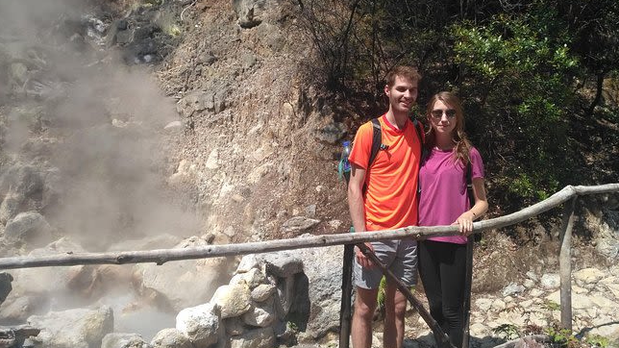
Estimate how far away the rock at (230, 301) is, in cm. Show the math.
Endpoints: (210, 301), (251, 301)
Actual size: about 29.8 cm
Size in pixels = 251 - 210 = 41 px
Focal length: about 570 px
Depth = focal length * actual size / size in pixels = 570 * 29.8 / 41 = 414.3 cm
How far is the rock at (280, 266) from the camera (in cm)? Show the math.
Endpoints: (264, 263), (303, 263)
Actual size: about 29.8 cm
Size in pixels = 303 - 264 = 39 px
Depth = focal length * actual size / size in pixels = 570 * 29.8 / 39 = 435.5 cm
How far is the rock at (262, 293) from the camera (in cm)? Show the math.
Endpoints: (251, 299), (274, 285)
Actual size: about 19.8 cm
Size in pixels = sqrt((274 - 251)^2 + (299 - 285)^2) = 27 px
Depth = focal length * actual size / size in pixels = 570 * 19.8 / 27 = 418.0 cm
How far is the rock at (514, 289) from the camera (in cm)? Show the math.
Endpoints: (502, 291), (525, 288)
Actual size: about 20.6 cm
Size in pixels = sqrt((525 - 502)^2 + (291 - 288)^2) = 23 px
Depth = focal length * actual size / size in pixels = 570 * 20.6 / 23 = 510.5 cm
